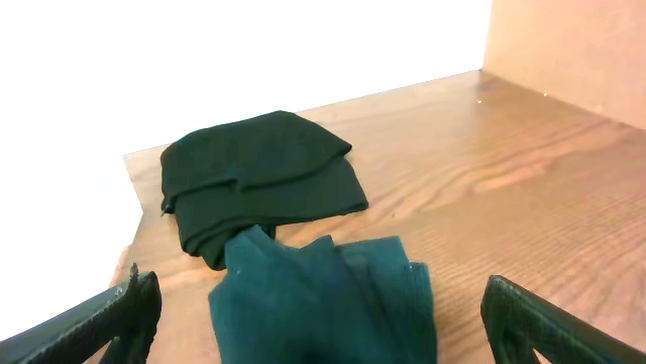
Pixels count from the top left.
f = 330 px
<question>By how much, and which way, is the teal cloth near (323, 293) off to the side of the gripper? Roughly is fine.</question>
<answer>right by 2 mm</answer>
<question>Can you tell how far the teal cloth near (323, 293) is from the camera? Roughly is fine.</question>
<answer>242 mm</answer>
